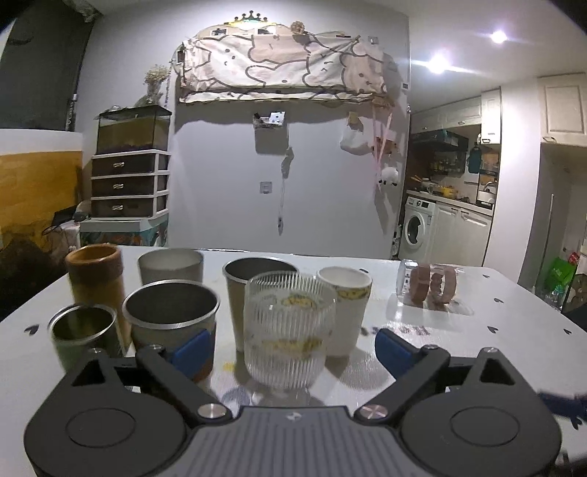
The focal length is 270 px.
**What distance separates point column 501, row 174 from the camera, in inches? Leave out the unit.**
59.5

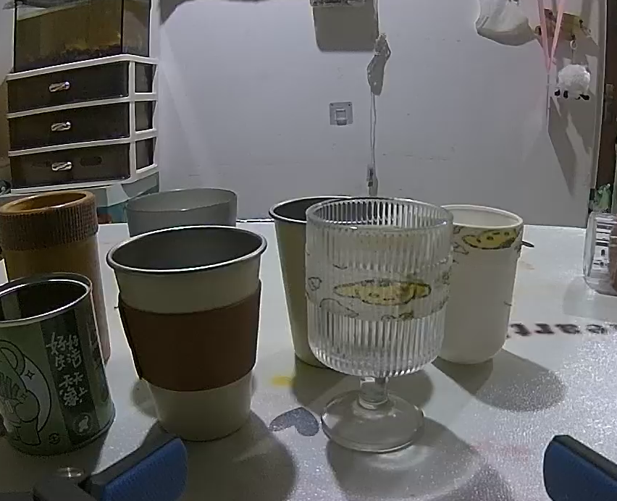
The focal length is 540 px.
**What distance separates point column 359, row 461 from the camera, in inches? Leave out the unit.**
10.1

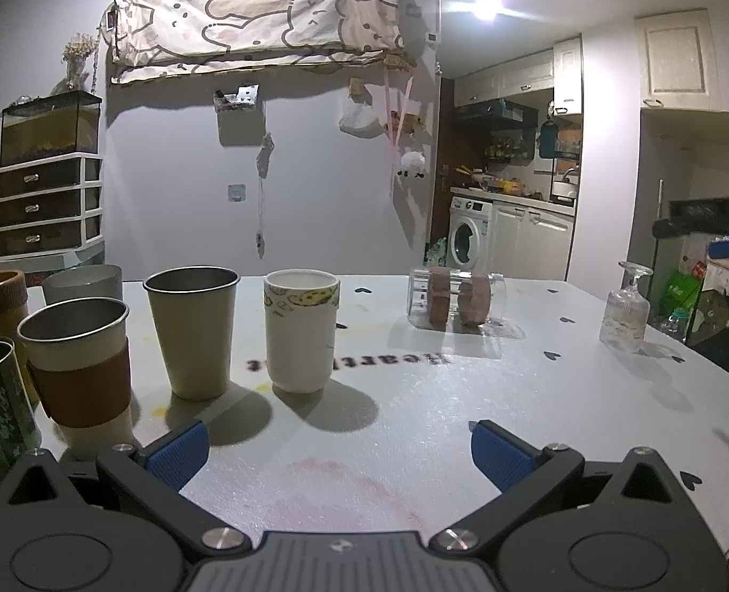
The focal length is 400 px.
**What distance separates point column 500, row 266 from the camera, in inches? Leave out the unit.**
103.8

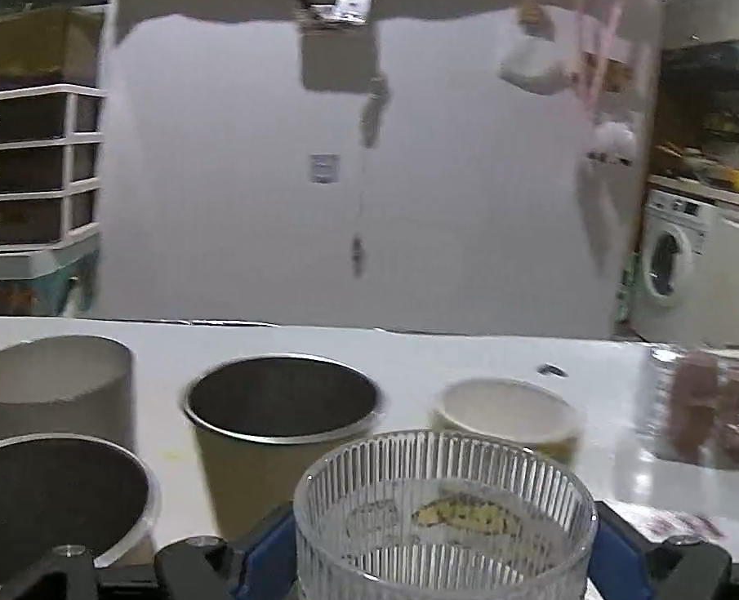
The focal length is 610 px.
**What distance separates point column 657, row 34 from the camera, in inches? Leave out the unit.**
42.5

